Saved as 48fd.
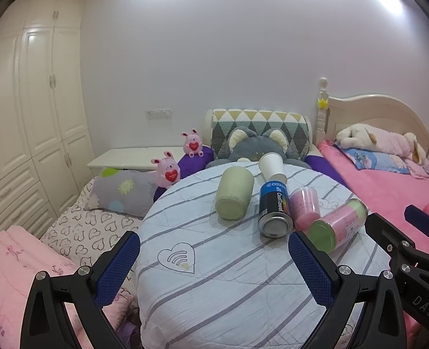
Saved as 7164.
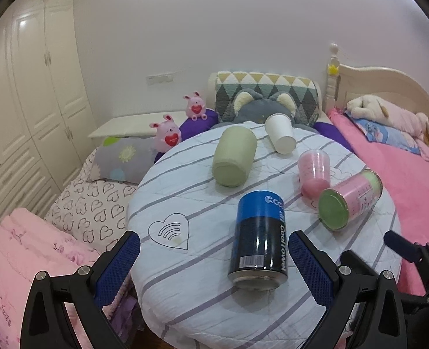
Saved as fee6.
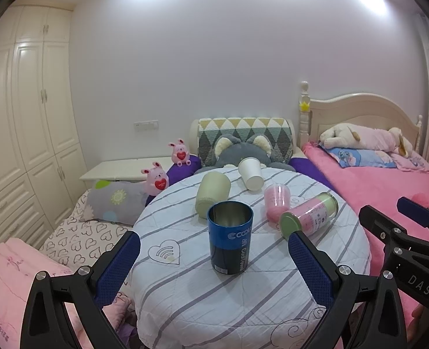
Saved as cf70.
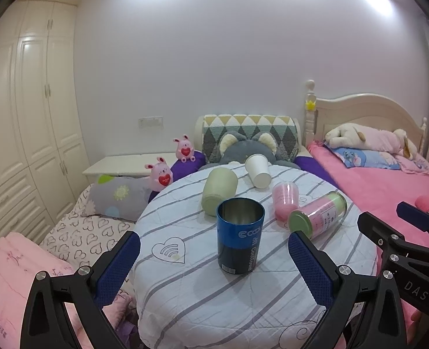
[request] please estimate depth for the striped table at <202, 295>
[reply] 21.9 cm
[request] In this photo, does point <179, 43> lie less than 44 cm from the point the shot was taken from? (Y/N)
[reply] N
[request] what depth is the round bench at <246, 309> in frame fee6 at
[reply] 20.0 cm
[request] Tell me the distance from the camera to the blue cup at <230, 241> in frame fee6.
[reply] 22.9 cm
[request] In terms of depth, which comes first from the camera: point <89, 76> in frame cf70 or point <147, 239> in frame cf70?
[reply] point <147, 239> in frame cf70
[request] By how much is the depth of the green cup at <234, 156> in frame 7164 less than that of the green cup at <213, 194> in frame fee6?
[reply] 9.5 cm
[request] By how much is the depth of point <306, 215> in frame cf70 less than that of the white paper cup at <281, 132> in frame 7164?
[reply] 10.1 cm
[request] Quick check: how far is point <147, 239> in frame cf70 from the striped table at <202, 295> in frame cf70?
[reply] 16.4 cm
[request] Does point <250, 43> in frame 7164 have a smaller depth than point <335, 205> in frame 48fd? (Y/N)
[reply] N
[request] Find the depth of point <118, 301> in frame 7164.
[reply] 40.3 cm
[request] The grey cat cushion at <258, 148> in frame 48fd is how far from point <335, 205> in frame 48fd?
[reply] 67.8 cm
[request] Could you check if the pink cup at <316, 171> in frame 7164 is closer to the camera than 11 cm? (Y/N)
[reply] N
